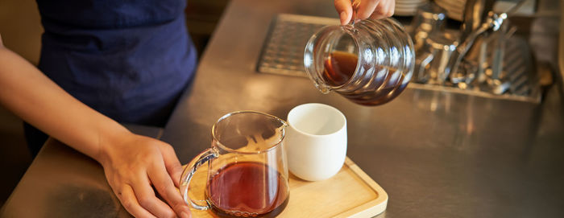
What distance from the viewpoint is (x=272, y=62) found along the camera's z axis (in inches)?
47.6

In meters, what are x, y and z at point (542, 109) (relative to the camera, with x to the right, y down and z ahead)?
(0.58, 0.00, 1.08)

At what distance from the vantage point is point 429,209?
81 cm

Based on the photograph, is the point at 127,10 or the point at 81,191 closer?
the point at 81,191

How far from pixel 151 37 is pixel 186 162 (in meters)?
0.35

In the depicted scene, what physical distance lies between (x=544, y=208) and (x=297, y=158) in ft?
1.44

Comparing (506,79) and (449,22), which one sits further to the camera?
(449,22)

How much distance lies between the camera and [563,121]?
3.44 feet

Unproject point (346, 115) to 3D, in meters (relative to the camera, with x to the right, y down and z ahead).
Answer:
(0.14, 0.01, 1.04)

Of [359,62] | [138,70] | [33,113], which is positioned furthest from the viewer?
[138,70]

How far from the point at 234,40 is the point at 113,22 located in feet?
1.19

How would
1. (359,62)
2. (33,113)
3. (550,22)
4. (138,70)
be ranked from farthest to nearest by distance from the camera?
(550,22) > (138,70) > (33,113) > (359,62)

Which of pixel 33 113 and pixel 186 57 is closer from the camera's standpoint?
pixel 33 113

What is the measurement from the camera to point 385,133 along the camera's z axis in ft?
3.26

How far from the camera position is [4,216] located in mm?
754

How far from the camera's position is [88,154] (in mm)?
865

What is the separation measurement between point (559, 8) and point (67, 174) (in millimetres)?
1293

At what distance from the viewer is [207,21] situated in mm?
2244

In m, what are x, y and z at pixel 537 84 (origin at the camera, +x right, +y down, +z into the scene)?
(0.61, -0.06, 1.15)

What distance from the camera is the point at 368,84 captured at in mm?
790

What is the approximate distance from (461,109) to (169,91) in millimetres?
677

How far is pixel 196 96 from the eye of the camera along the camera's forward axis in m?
1.09

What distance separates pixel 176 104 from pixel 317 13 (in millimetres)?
541
